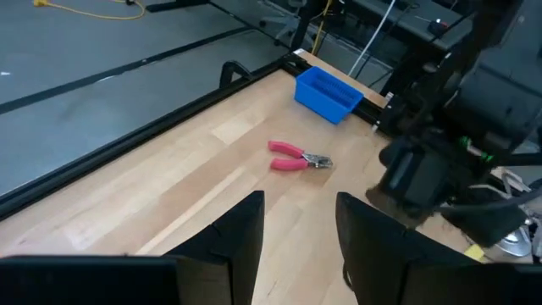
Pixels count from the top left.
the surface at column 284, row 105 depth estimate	26.4 in
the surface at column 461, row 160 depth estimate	10.1 in
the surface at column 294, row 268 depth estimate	15.8 in
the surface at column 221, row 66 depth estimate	91.6 in
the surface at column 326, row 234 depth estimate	17.9 in
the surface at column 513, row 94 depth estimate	8.7 in
